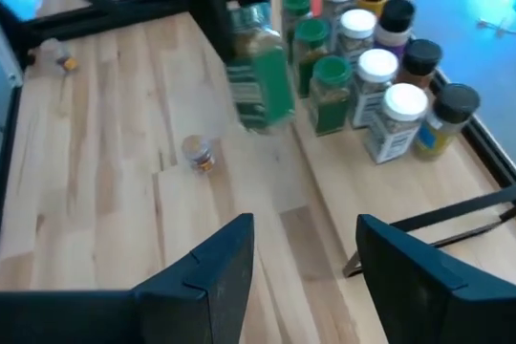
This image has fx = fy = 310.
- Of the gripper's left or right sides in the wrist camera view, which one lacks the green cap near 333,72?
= left
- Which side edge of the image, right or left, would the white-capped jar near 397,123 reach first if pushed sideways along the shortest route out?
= right
